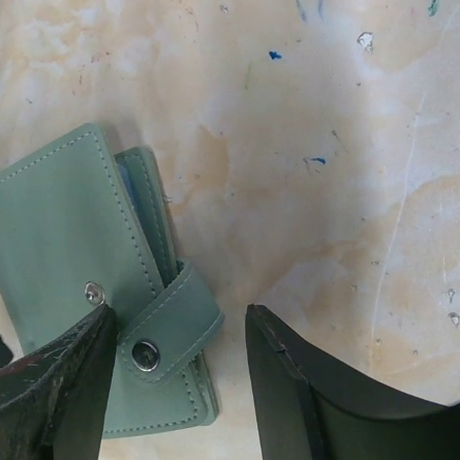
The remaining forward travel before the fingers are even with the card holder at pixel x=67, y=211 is 2.8 cm.
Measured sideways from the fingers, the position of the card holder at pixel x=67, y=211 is 3.9 cm to the left.
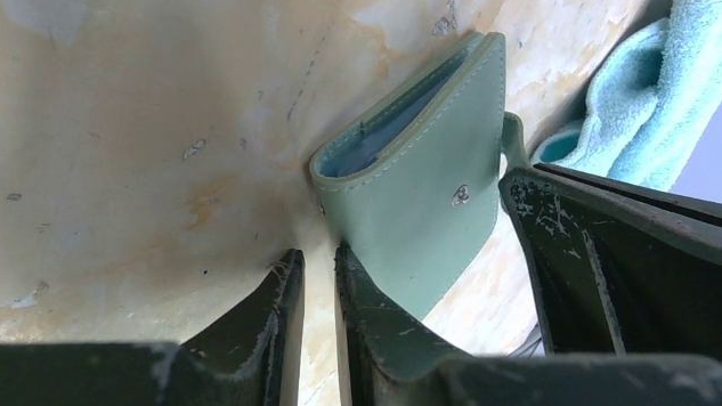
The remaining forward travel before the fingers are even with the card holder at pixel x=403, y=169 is 1.2 cm.
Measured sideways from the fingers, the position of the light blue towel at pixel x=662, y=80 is 19.8 cm to the right.
